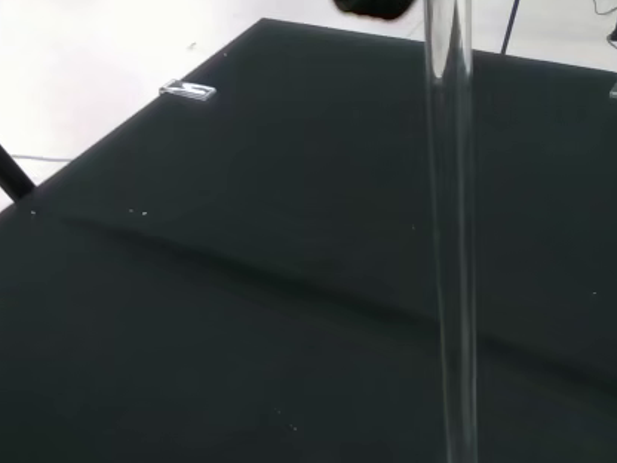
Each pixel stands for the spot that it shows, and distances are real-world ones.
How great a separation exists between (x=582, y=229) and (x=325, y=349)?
18.8 centimetres

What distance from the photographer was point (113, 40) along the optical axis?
252.5cm

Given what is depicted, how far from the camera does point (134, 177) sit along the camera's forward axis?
0.66 metres

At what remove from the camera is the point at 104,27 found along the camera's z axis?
2.59 m

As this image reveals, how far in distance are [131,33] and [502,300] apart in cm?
219.9

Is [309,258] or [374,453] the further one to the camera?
[309,258]

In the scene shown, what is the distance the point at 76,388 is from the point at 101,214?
0.17 metres

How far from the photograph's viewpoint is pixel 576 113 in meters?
0.68

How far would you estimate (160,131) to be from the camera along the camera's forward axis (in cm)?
70.6

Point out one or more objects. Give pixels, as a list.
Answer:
- glass rod [453, 275]

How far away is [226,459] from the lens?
0.44 m

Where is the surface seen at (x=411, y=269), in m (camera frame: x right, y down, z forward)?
(0.063, 0.023, 0.551)

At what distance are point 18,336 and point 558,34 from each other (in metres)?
2.13

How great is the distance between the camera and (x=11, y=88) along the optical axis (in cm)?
233.2

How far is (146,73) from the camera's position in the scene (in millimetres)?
2346

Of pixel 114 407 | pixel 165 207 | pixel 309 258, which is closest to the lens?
pixel 114 407

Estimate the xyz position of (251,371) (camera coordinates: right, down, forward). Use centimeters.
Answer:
(-3.1, 7.7, 49.1)

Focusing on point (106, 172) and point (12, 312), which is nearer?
point (12, 312)
